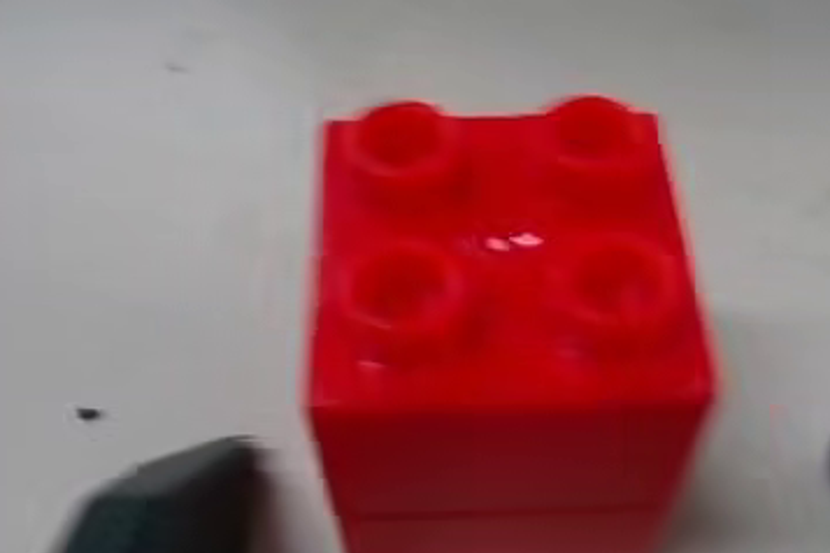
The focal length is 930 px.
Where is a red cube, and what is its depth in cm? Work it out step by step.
Location: (510, 333)
Edge pixels: (310, 349), (707, 335)
Size in pixels = √((707 - 310)² + (349 - 335)²) = 397 px
Actual size ≈ 3.1 cm
Depth = focal length × actual size / size in pixels = 930 × 3.1 / 397 = 7.3 cm
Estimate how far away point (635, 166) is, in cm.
8.0
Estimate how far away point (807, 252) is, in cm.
11.8
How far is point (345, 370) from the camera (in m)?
0.070
